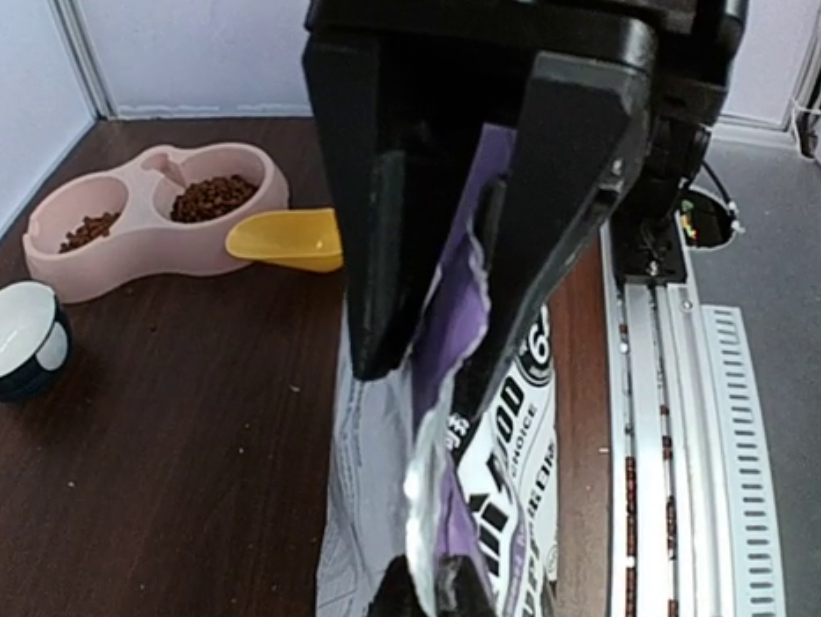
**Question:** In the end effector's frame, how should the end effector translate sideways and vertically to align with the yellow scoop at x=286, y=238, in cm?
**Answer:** Left by 12.8 cm / down by 9.6 cm.

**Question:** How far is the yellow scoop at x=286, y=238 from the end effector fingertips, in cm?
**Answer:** 44.8 cm.

